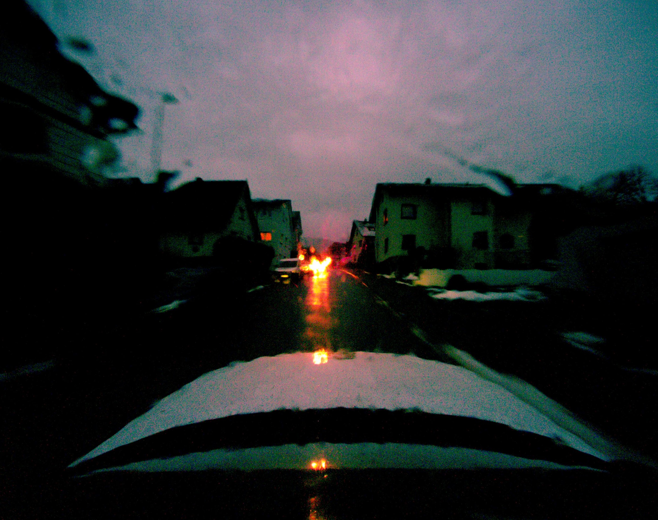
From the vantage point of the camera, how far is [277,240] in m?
31.2

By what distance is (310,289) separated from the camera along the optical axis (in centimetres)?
1314

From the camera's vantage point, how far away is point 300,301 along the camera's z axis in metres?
9.56

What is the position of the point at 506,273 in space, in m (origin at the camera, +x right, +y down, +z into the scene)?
(9.44, 0.78, 13.47)

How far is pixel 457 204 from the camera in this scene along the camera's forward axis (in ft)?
67.1

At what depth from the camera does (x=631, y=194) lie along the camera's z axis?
155ft

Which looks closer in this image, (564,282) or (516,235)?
(564,282)

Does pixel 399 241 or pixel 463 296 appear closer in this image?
pixel 463 296

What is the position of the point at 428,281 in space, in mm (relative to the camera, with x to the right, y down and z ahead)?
(5000, 1197, 13021)

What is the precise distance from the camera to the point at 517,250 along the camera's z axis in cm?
2160

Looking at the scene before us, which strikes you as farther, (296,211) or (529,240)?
(296,211)

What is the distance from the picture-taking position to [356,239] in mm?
56881

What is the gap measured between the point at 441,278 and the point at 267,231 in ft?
77.1

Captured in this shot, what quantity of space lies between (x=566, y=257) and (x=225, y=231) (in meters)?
19.8

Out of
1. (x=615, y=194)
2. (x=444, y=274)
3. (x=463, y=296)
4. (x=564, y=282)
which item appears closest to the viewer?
(x=463, y=296)

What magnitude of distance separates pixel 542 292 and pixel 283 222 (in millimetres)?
29742

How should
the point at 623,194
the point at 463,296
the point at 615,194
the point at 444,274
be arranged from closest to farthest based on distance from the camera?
the point at 463,296 < the point at 444,274 < the point at 623,194 < the point at 615,194

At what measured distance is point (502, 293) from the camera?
29.4 ft

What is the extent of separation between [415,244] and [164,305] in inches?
800

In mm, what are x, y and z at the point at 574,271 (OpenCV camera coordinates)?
(9031, 490, 9244)

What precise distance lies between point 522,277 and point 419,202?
35.5ft

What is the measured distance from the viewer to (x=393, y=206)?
22162 millimetres

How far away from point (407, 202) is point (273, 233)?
16960 mm
